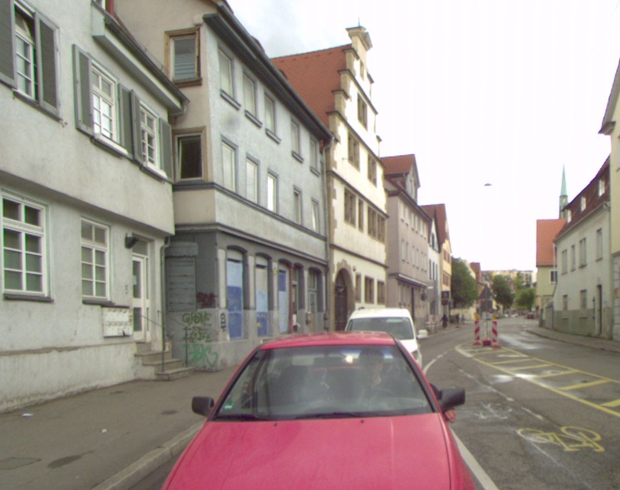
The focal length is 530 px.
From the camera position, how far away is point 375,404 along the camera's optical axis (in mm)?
4016

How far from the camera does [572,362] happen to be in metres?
16.3

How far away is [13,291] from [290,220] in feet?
39.5

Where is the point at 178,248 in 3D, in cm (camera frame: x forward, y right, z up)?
(1507, -339, -19)

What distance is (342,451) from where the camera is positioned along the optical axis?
2913 millimetres

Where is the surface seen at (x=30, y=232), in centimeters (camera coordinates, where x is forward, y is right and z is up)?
(998, -466, 12)

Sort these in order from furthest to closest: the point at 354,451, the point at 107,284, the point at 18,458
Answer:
the point at 107,284, the point at 18,458, the point at 354,451

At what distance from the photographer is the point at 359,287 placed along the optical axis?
28702 mm

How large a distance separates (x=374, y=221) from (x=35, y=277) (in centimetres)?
2415

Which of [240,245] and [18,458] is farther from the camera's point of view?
[240,245]

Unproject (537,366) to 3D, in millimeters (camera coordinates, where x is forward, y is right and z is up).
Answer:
(15303, 7102, -3716)

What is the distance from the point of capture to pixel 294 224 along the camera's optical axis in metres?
20.5

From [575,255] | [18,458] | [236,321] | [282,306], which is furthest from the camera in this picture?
[575,255]

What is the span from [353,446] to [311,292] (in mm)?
19769

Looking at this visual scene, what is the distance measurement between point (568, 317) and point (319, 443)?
37.5 meters

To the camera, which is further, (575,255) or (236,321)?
(575,255)

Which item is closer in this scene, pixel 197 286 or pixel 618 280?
pixel 197 286

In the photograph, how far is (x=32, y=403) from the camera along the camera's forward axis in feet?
29.3

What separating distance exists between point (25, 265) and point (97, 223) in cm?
209

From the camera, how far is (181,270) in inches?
593

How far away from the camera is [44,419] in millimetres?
8613

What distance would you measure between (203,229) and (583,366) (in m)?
11.8

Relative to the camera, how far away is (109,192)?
11.6 meters
